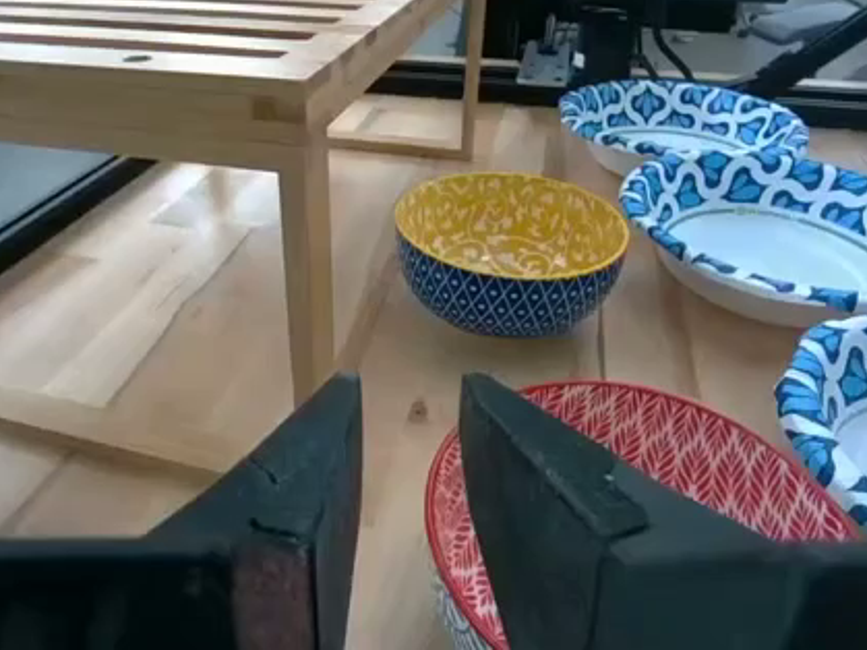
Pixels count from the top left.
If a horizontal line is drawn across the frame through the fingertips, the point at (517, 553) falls below it.
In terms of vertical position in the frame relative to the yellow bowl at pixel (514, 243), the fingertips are further down.
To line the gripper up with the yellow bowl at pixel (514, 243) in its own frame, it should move 3.4 inches right and 2.3 inches down.
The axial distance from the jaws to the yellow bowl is 11.5 inches.
